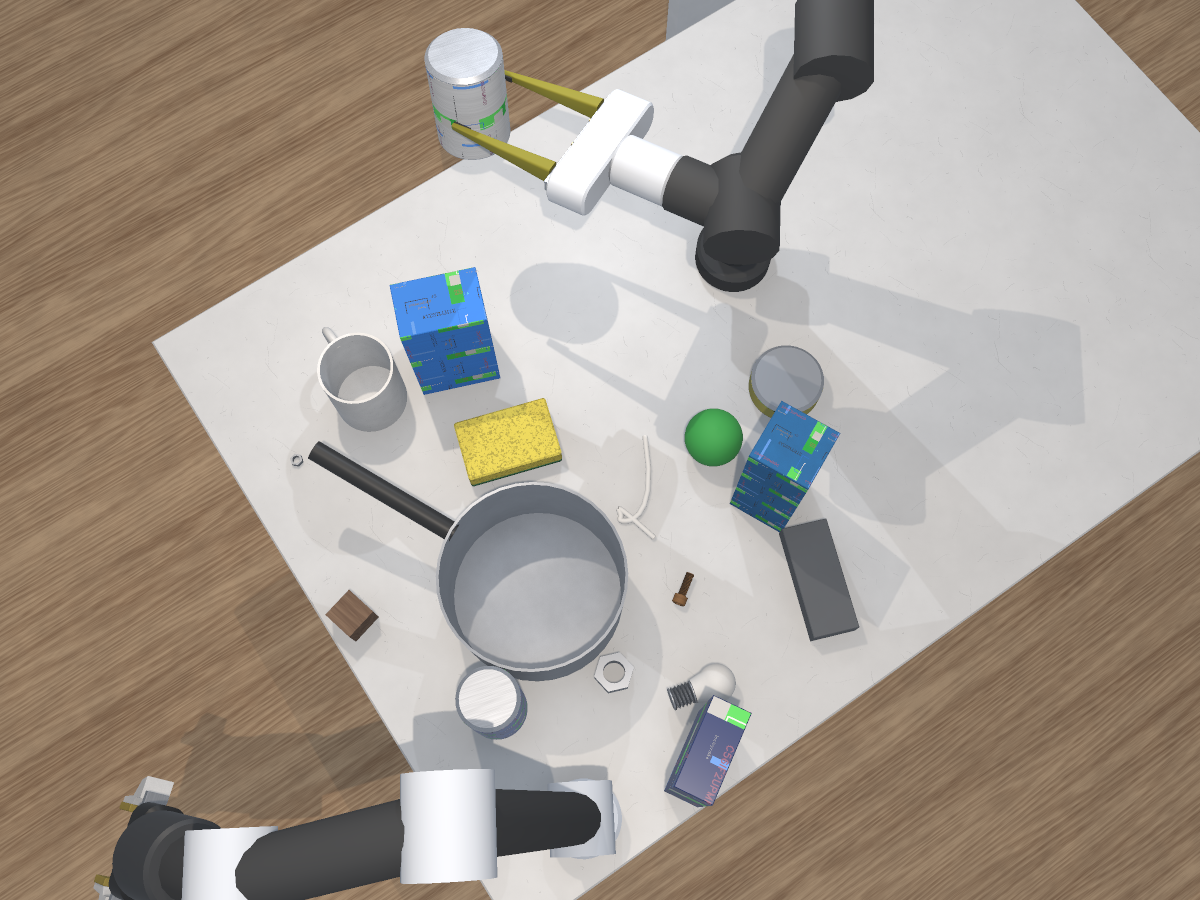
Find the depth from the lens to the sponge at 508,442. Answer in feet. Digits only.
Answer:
4.5
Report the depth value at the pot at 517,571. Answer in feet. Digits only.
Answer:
4.4
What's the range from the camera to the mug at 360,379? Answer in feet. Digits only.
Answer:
4.7
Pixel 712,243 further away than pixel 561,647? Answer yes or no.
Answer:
No
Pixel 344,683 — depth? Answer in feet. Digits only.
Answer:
6.7
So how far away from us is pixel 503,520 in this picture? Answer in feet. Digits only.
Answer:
4.5
